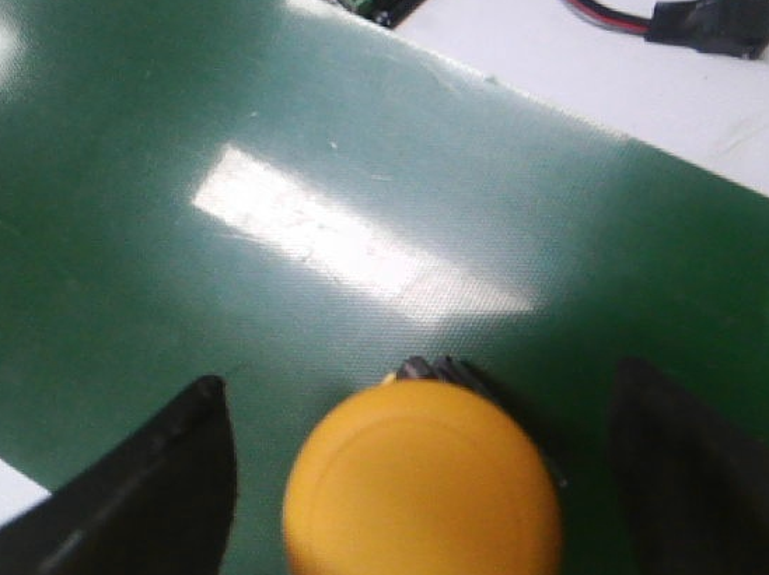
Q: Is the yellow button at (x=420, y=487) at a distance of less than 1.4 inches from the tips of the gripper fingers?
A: Yes.
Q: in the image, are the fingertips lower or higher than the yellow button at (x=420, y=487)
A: Higher.
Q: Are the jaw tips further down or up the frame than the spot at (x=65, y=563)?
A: Up.
